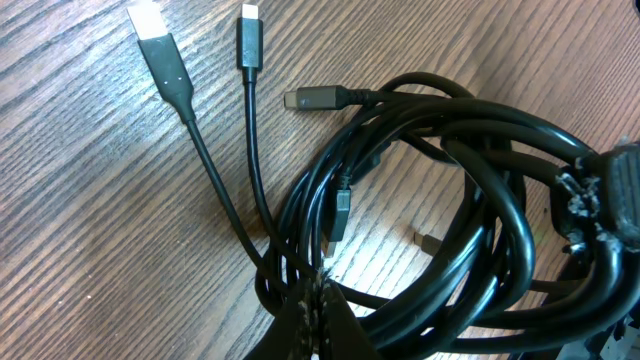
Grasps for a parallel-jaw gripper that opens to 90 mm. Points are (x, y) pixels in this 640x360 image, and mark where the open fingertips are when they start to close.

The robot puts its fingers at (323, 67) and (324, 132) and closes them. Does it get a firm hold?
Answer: Yes

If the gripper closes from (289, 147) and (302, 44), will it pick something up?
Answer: No

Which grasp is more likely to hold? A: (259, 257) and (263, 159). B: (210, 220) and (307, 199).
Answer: B

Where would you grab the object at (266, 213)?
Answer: [[227, 213], [291, 188]]

